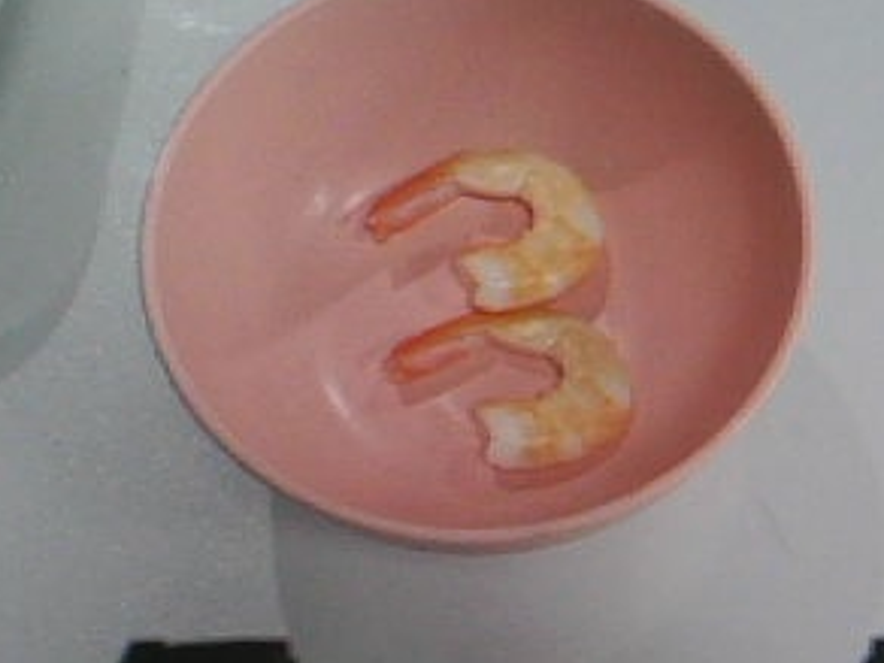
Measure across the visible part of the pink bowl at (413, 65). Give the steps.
Real size ≈ 13.3 cm
Edge pixels: (143, 252), (809, 252)
Apparent size = 809 - 143 = 666 px
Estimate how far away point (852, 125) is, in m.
0.38
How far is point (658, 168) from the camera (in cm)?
34.3
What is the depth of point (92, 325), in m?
0.36
